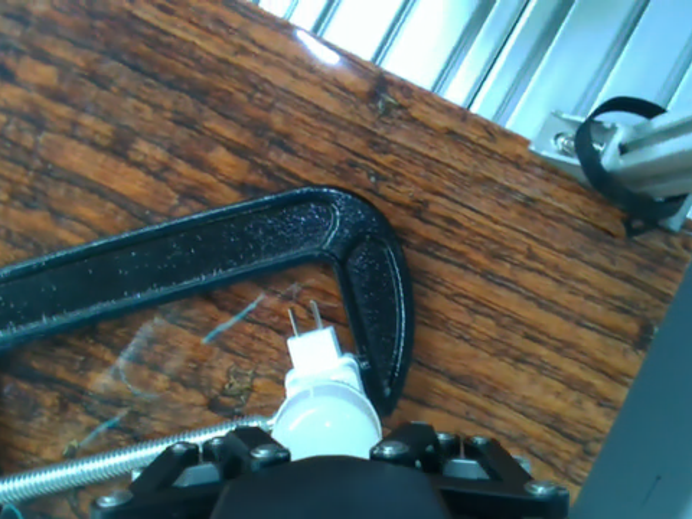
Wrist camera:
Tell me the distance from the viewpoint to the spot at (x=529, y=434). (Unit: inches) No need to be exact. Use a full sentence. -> The range from the camera to the spot at (x=529, y=434) is 15 inches.
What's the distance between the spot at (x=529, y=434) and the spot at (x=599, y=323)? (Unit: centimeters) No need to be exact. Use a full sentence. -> Going straight from the spot at (x=529, y=434) to the spot at (x=599, y=323) covers 8 centimeters.
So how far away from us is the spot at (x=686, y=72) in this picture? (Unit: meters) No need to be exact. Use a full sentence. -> The distance between the lens and the spot at (x=686, y=72) is 0.39 meters.
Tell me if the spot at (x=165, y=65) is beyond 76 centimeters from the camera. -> No.
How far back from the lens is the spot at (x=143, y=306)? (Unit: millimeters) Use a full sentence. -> From where the picture was taken, the spot at (x=143, y=306) is about 365 millimeters away.
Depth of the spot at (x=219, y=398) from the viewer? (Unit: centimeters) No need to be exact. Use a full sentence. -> Looking through the camera, the spot at (x=219, y=398) is about 38 centimeters away.
